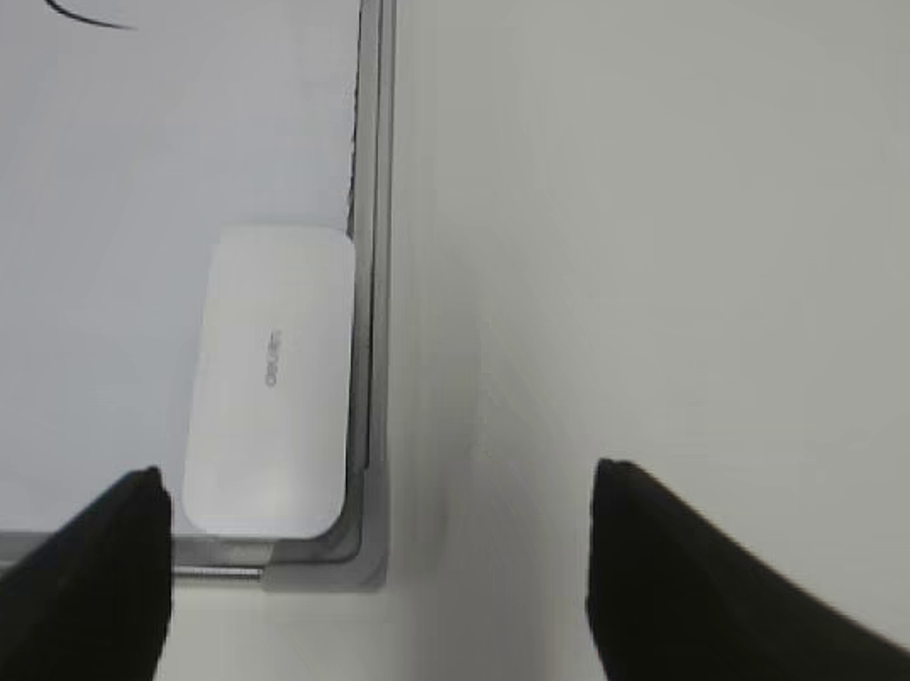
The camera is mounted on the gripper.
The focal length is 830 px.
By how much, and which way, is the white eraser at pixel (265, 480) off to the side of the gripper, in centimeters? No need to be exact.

left by 4 centimeters

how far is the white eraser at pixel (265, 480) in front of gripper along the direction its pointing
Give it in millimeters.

166 millimeters

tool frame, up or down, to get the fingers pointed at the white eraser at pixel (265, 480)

down

